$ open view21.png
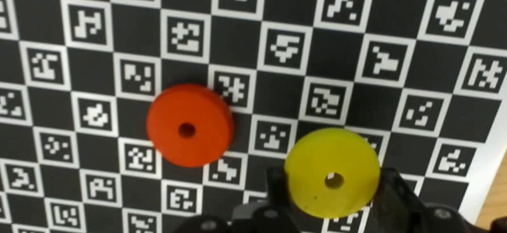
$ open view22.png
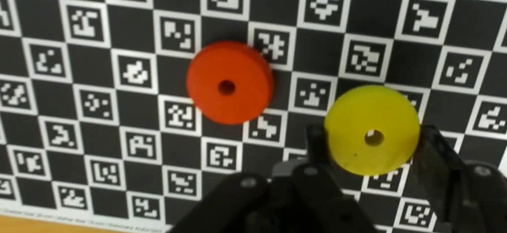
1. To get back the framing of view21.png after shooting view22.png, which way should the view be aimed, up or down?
up
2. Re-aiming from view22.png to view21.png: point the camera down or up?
up
